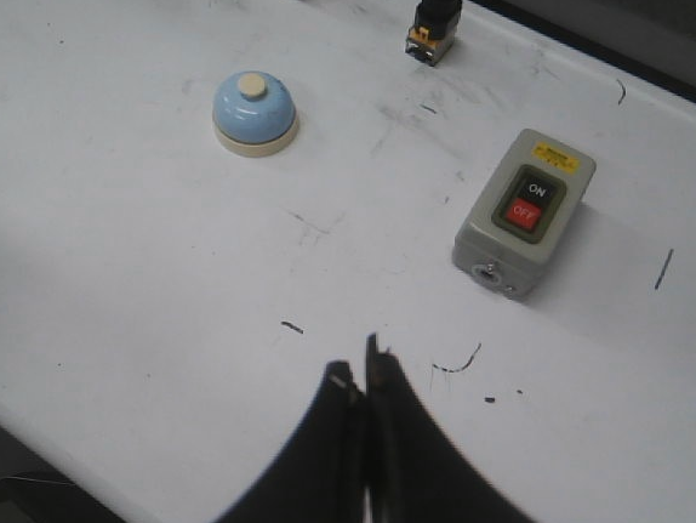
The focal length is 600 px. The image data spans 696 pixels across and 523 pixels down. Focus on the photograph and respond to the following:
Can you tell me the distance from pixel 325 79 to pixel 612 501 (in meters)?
0.354

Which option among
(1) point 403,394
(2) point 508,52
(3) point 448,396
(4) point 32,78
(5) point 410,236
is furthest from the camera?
(2) point 508,52

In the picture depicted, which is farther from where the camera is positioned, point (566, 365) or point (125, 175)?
point (125, 175)

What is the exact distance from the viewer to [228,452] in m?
0.343

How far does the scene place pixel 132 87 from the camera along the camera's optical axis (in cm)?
45.9

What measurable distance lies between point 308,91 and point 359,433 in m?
0.413

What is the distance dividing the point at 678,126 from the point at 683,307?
160 millimetres

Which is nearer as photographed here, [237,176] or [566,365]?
[566,365]

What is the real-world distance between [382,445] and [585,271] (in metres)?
0.364

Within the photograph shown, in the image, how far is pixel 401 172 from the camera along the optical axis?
439mm

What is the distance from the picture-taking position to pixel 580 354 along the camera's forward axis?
1.258ft

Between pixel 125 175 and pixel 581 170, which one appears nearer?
pixel 581 170

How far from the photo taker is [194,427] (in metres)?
0.347

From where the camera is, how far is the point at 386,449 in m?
0.082

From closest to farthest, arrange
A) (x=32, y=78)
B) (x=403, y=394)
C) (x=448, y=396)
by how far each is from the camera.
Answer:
1. (x=403, y=394)
2. (x=448, y=396)
3. (x=32, y=78)

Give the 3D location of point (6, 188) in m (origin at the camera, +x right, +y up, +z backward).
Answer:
(-0.233, 0.050, -0.411)

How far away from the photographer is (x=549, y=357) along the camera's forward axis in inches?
15.02

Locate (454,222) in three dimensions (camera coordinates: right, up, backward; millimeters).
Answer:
(75, 28, -422)

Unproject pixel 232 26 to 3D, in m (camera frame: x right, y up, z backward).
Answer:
(-0.097, 0.197, -0.496)

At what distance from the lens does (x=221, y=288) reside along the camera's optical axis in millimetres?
388

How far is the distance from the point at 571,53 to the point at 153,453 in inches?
17.43

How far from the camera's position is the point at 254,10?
507mm

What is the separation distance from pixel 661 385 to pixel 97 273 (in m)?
0.363
